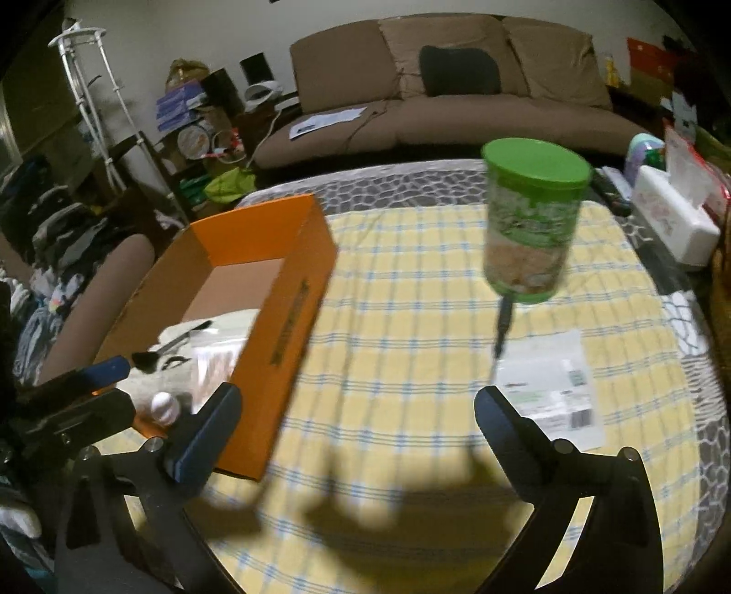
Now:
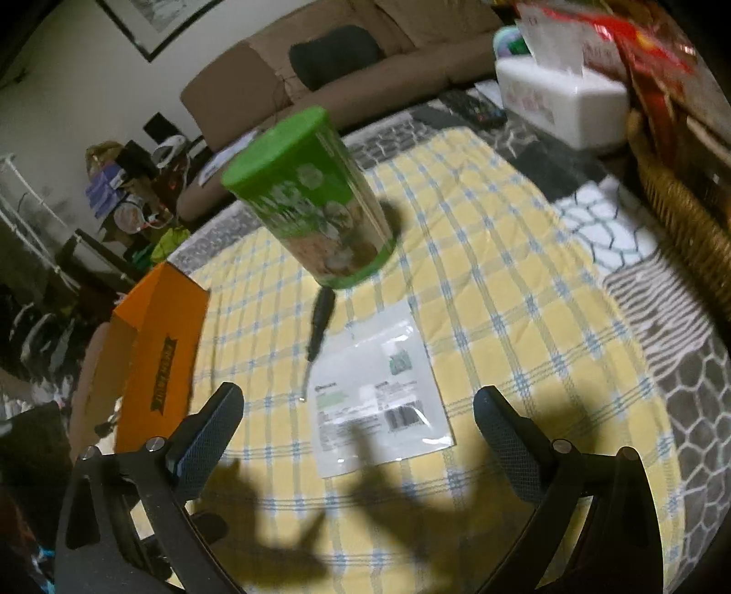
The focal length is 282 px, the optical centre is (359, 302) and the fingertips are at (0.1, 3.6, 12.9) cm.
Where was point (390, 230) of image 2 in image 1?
[562, 269]
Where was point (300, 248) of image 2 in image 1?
[523, 255]
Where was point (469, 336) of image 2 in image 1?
[613, 371]
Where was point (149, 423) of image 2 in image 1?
[261, 376]
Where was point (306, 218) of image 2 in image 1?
[551, 236]
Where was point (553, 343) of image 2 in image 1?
[655, 390]
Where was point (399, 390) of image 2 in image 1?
[580, 399]
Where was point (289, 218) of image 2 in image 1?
[541, 230]
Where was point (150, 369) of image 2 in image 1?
[282, 312]
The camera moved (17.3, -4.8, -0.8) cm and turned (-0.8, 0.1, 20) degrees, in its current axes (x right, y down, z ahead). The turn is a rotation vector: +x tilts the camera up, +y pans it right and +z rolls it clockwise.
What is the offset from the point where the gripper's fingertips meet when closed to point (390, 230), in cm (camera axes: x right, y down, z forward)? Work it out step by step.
Match in image 1: (562, 269)
Lens distortion: too large to triangulate
Depth ≈ 26.3 cm
Right of the camera ≈ 3.0 cm
Down from the camera ≈ -7.0 cm
From the fingertips = (right, down, depth) - fingertips = (3.0, -7.0, 26.3) - (0.1, 3.6, 12.9) = (2.9, -10.6, 13.4) cm
Between the fingers? no
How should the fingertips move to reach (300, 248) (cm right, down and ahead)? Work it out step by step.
Match in image 1: (523, 255)
Lens distortion: too large to triangulate
Depth ≈ 22.8 cm
Right of the camera ≈ -4.9 cm
Down from the camera ≈ -4.5 cm
From the fingertips = (right, down, depth) - fingertips = (-4.9, -4.5, 22.8) - (0.1, 3.6, 12.9) = (-5.0, -8.1, 9.9) cm
Between the fingers? no
